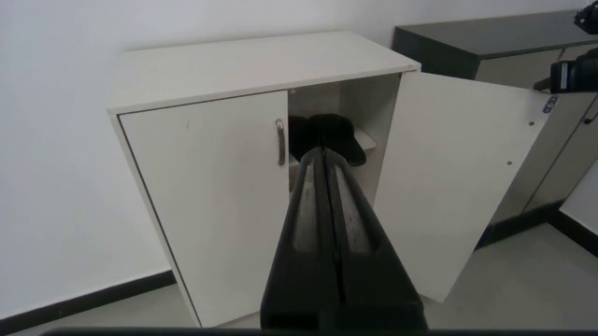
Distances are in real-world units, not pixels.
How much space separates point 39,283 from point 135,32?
2.286 feet

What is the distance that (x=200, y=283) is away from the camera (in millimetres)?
605

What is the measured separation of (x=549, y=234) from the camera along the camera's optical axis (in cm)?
115.6

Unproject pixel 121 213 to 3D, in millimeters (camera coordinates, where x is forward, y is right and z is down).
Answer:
(758, -436, 102)

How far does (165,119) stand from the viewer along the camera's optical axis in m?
0.395

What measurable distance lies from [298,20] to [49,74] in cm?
48.1

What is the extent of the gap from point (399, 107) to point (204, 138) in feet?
1.127

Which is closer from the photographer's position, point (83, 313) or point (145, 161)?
point (145, 161)

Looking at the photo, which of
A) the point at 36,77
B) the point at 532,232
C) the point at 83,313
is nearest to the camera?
the point at 36,77

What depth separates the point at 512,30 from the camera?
2.320ft

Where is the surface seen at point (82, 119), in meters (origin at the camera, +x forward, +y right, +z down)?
(0.607, -0.428, -0.105)

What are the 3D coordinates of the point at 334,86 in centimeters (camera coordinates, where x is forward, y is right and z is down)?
(77.0, 9.3, -21.5)

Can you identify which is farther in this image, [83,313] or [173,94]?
[83,313]

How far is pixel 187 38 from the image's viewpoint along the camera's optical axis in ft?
1.949

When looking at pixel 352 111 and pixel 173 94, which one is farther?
pixel 352 111

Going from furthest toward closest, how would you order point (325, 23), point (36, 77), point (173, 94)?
point (325, 23) > point (36, 77) > point (173, 94)

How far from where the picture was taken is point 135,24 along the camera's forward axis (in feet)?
1.818

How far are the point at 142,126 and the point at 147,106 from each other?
0.092ft

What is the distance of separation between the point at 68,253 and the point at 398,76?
0.873 meters

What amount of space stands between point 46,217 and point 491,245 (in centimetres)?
135.0

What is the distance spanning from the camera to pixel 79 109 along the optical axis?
59.6 centimetres

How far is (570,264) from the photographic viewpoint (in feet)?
3.545

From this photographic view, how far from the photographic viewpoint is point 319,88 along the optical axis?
757 millimetres
